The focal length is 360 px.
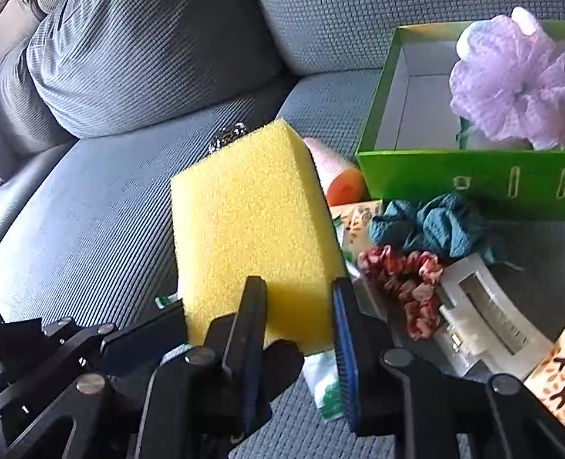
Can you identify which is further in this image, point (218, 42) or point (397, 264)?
point (218, 42)

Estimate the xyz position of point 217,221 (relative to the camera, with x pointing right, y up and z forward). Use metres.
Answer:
(-0.026, 0.003, 0.141)

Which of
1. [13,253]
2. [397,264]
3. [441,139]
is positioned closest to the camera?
[397,264]

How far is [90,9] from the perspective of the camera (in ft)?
1.489

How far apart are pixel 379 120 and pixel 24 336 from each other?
27.9 centimetres

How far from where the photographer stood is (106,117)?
595mm

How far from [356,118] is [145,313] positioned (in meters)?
0.300

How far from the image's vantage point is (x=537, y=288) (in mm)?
192

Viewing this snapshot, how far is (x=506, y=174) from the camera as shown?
0.199m

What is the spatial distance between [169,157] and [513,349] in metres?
0.457

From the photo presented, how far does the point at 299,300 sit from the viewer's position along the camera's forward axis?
118 mm

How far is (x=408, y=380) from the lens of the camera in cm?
7.1

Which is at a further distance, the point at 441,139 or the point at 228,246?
the point at 441,139

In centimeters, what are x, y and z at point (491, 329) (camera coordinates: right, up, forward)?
(11.6, -5.9, 17.3)

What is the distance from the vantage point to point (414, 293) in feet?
0.678

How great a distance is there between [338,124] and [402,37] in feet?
0.401

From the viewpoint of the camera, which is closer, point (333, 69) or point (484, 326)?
point (484, 326)

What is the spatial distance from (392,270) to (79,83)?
655 millimetres

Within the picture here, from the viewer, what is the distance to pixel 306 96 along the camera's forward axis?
436 millimetres

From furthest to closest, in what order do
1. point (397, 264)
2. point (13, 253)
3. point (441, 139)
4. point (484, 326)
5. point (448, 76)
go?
1. point (13, 253)
2. point (448, 76)
3. point (441, 139)
4. point (397, 264)
5. point (484, 326)

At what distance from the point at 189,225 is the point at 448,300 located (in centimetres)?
15.2

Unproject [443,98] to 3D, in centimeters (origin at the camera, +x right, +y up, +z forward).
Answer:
(16.7, 13.4, 33.0)

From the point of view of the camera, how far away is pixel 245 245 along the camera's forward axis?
132 mm
